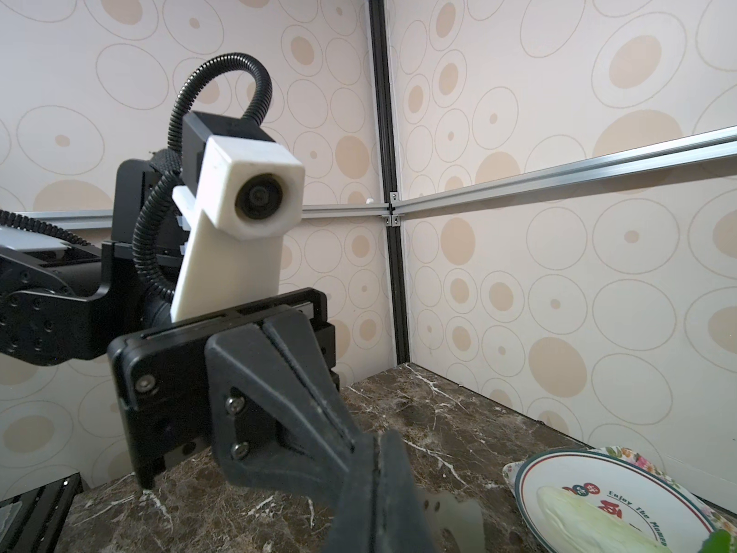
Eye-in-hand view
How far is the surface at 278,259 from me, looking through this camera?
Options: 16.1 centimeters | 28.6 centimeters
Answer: 16.1 centimeters
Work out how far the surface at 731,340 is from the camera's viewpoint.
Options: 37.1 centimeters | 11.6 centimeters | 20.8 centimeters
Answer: 37.1 centimeters
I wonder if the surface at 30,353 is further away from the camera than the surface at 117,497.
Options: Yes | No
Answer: No
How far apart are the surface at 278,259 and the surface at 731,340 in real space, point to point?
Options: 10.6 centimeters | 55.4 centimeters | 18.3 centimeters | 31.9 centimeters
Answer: 55.4 centimeters
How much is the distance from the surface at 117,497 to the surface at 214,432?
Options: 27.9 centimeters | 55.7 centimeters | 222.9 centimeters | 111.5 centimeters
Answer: 55.7 centimeters
